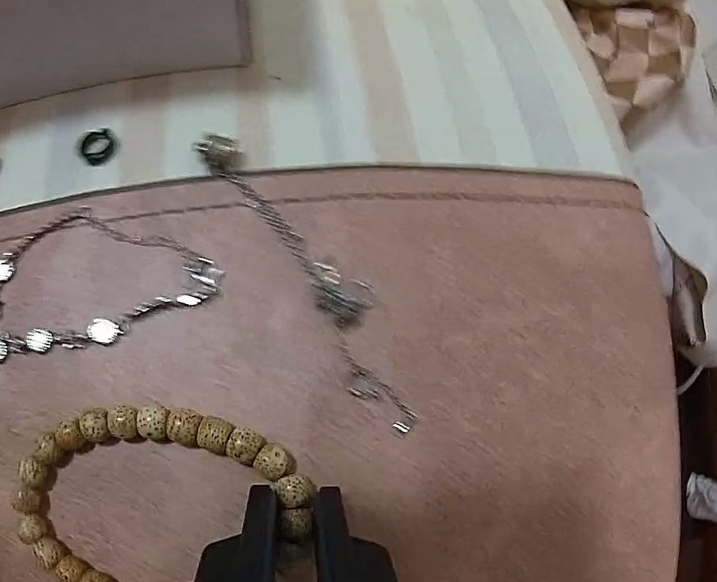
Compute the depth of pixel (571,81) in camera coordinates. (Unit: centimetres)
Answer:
18.4
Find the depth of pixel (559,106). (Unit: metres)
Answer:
0.177
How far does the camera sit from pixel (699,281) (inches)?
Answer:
17.8
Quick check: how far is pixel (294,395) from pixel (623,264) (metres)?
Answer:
0.123
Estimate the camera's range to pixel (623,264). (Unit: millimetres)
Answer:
158
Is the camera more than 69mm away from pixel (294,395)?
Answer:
yes
